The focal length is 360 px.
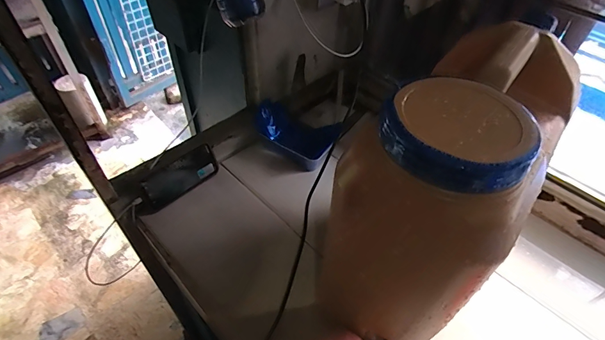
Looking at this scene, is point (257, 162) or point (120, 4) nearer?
point (257, 162)

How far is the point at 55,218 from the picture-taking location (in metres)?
1.634

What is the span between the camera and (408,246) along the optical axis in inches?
12.43

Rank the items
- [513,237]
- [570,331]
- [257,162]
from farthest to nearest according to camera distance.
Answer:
[257,162] > [570,331] > [513,237]

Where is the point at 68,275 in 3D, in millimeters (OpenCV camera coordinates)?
(-942, 425, 1439)

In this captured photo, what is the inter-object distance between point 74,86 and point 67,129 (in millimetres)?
1552

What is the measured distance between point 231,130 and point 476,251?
596 millimetres

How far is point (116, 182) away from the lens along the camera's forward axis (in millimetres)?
705

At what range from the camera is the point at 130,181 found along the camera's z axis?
67.0cm

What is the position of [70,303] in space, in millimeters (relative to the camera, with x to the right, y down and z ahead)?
(-900, 517, 1388)

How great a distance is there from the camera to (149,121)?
2.007m

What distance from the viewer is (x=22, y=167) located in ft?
5.991

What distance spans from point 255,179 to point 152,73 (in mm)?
1689

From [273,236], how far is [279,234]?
1.3 cm

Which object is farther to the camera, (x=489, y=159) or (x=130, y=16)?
(x=130, y=16)

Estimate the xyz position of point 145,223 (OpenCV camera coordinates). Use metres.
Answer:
(-0.302, 0.102, 0.686)

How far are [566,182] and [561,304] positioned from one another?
273mm

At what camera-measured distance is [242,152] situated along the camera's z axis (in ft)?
2.616

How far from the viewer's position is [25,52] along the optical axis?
50.4 centimetres

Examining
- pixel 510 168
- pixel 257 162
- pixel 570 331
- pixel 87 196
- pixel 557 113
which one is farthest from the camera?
pixel 87 196

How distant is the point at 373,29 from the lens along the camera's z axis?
2.730ft

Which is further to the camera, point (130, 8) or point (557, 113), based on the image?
point (130, 8)

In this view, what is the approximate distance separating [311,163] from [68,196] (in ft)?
4.838
